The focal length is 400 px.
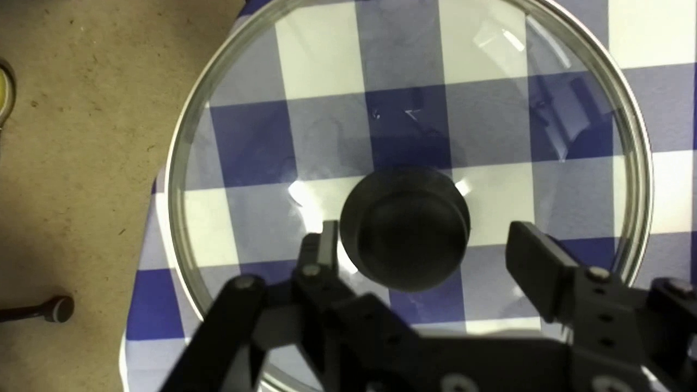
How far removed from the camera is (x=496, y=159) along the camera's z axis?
21.1 centimetres

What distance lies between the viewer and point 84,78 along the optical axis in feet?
3.281

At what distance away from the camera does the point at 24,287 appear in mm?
1114

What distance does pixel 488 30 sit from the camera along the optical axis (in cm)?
20.0

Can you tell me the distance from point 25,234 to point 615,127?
1.349m

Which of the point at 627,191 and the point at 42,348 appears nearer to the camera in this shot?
the point at 627,191

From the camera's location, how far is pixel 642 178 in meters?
0.200

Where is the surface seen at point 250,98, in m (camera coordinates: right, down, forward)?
(-0.051, -0.052, 0.210)

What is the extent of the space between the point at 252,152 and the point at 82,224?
3.562 ft

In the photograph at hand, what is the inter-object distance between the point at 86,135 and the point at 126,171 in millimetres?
132

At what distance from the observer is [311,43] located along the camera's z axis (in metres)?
0.203

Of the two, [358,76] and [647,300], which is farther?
[358,76]

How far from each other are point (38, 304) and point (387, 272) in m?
1.323

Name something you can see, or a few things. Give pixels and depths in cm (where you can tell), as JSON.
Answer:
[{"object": "glass lid", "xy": [326, 130]}, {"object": "black knob", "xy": [411, 239], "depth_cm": 17.0}]

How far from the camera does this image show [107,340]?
3.718 feet

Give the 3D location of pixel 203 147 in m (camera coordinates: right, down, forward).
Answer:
(-0.077, -0.027, 0.213)

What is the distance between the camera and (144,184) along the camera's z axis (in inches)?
41.04

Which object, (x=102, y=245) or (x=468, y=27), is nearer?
(x=468, y=27)
